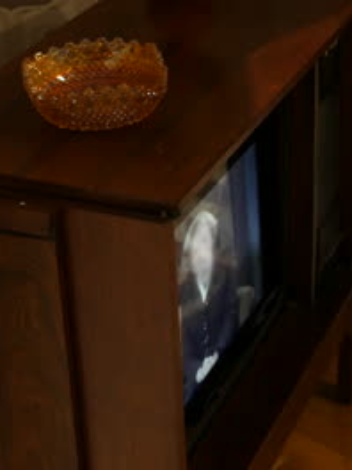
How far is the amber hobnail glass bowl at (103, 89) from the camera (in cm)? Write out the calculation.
Opposite edges: (23, 88), (168, 71)
Actual size ~ 19.6 cm
Apparent size = sqrt((168 - 23)**2 + (88 - 71)**2) = 146 px
Focal length ~ 1170 px
Depth = focal length * actual size / apparent size = 1170 * 19.6 / 146 = 157.1 cm
